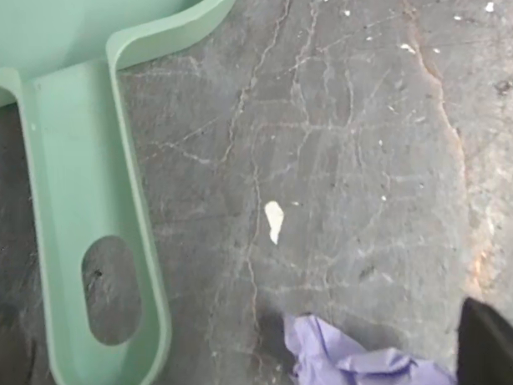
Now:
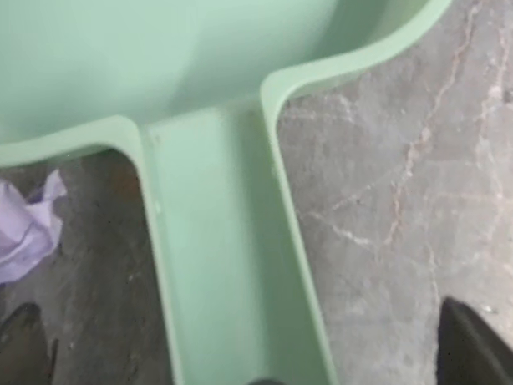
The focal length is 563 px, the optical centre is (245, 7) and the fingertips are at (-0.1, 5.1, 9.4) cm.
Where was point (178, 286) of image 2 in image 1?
[48, 181]
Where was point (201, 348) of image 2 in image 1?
[62, 219]
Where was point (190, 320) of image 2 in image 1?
[56, 201]
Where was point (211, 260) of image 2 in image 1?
[75, 164]
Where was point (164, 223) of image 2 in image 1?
[38, 139]
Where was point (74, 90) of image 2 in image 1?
out of view
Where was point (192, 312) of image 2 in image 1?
[57, 197]
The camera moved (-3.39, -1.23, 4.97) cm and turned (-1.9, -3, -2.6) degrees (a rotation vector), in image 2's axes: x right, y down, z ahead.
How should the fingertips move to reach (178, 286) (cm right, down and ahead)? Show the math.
In image 1: (48, 181)
Lens distortion: small
With the camera's turn undone = (48, 181) rotated by (1.9, 3, 2.6) degrees = (75, 150)
Disparity in y = 150 - 286 = -136 px
Pixels from centre = 150 - 7 = 143 px
Depth = (focal length × move down - pixels from centre × move ahead) / disparity = (563 × (-1.23) - 143 × 4.97) / (-136) = (-692.49 - 710.71) / (-136) = -1403.2 / (-136) = 10.3 cm
Right of the camera ≈ -1.2 cm
Down from the camera ≈ 4.8 cm
Offset = (right, down, depth) - fingertips = (-1.2, 4.8, 10.3) - (-0.1, 5.1, 9.4) = (-1.1, -0.3, 0.9) cm
Is that point where the fingertips would close? maybe
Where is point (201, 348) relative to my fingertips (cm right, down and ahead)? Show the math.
In image 1: (62, 219)
Lens distortion: small
With the camera's turn undone = (62, 219) rotated by (1.9, 3, 2.6) degrees = (87, 187)
Disparity in y = 187 - 348 = -161 px
Pixels from centre = 187 - 7 = 180 px
Depth = (focal length × move down - pixels from centre × move ahead) / disparity = (563 × (-1.23) - 180 × 4.97) / (-161) = (-692.49 - 894.6) / (-161) = -1587.09 / (-161) = 9.9 cm
Right of the camera ≈ -0.8 cm
Down from the camera ≈ 5.6 cm
Offset = (right, down, depth) - fingertips = (-0.8, 5.6, 9.9) - (-0.1, 5.1, 9.4) = (-0.7, 0.5, 0.5) cm
Is that point where the fingertips would close? yes
